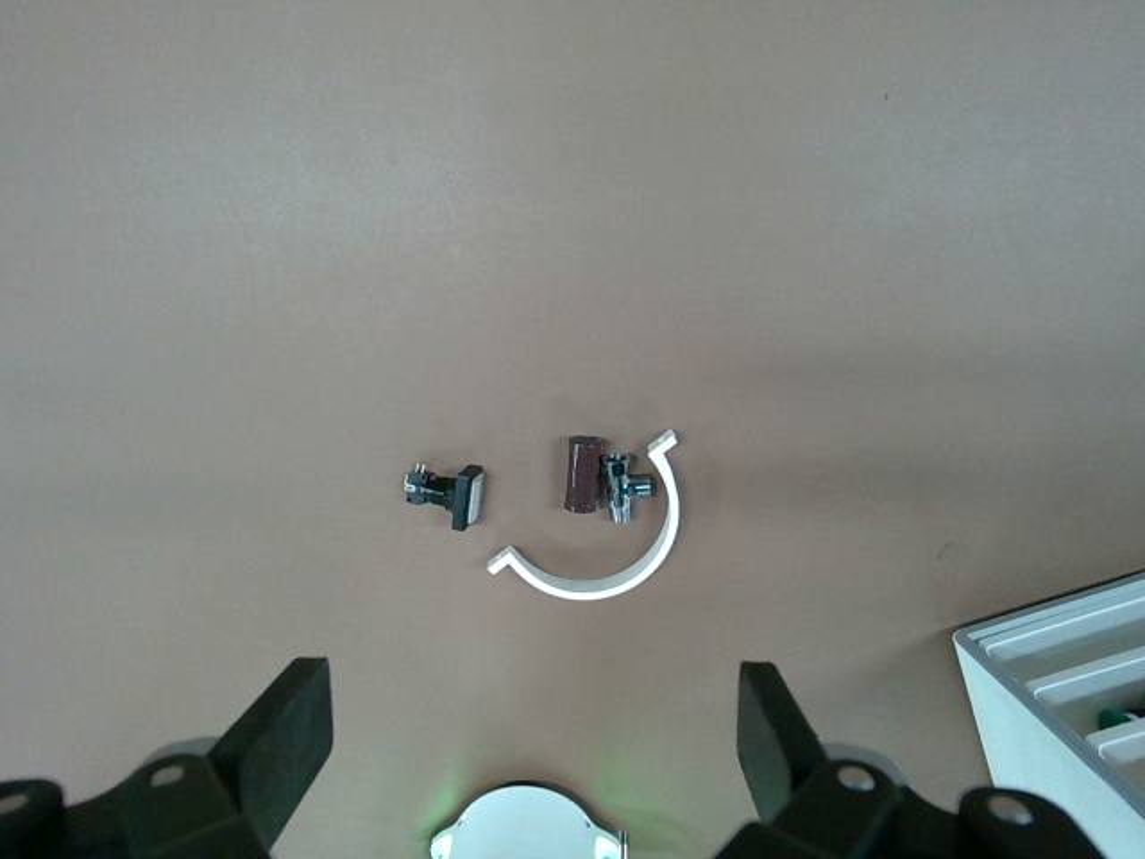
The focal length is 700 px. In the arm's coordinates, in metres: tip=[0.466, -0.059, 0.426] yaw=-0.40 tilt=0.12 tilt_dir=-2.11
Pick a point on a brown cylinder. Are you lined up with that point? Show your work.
Brown cylinder: pixel (582, 491)
Where the gripper would land: (574, 402)
Offset right in the picture ~ 0.006 m
Offset up in the picture ~ -0.070 m
Picture right, in the arm's axes = (cos(yaw), sin(yaw)) = (cos(-0.40), sin(-0.40)) = (0.921, -0.389)
Picture up, in the arm's axes = (-sin(yaw), cos(yaw)) = (0.389, 0.921)
Move = offset right * picture right + offset up * picture up = 0.006 * (0.921, -0.389) + (-0.070) * (0.389, 0.921) = (-0.022, -0.067) m
Target = tip + move = (0.466, -0.059) + (-0.022, -0.067) = (0.444, -0.126) m
Distance to move = sqrt((-0.022)**2 + (-0.067)**2) = 0.071 m
Lined up (within 0.02 m)? 0.071 >= 0.02, so no
